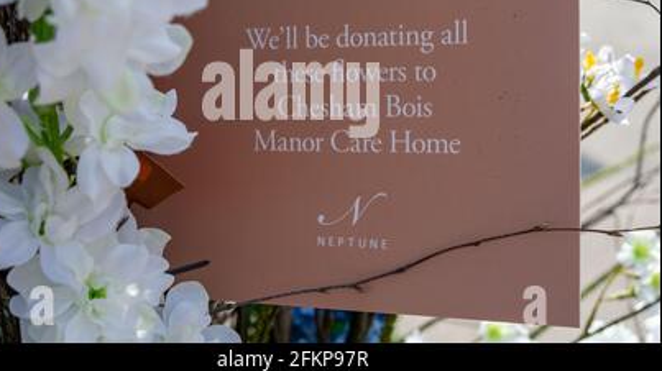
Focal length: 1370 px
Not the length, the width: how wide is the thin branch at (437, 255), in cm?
About 0.4 cm.

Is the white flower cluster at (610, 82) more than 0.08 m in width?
No.

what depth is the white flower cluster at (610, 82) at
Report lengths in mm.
About 855 mm.

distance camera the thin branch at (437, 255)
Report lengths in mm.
About 757 mm.

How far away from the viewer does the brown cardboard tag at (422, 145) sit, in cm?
About 75.5 cm.

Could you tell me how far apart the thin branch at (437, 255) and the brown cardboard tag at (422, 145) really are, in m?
About 0.062 m.

